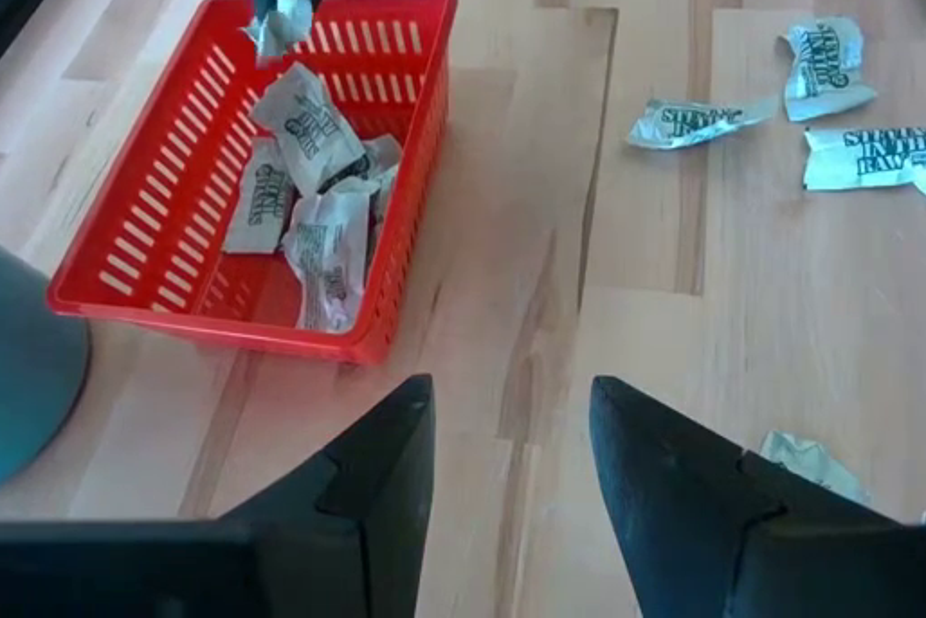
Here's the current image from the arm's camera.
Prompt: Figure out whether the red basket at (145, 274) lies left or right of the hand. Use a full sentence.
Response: Relative to my fingers, the red basket at (145, 274) is on my left.

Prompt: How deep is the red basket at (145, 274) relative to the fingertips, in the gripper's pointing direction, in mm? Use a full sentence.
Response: Ignoring sideways offset, the red basket at (145, 274) is ahead of the fingertips along the approach axis by 113 mm.

